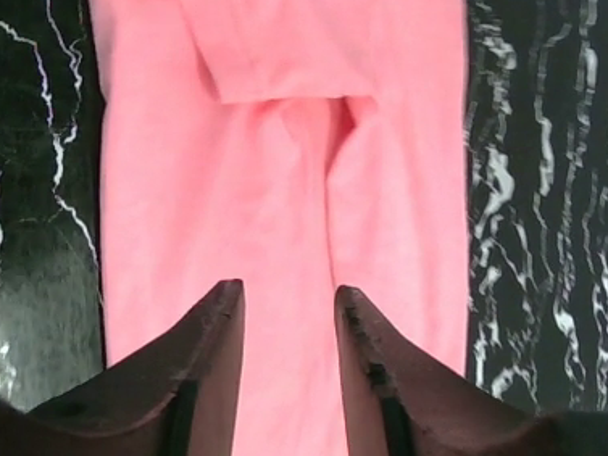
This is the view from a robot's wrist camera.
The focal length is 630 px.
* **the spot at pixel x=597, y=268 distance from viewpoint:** 0.490 m
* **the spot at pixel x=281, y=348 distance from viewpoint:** 0.302 m
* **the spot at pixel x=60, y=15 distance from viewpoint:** 0.230 m
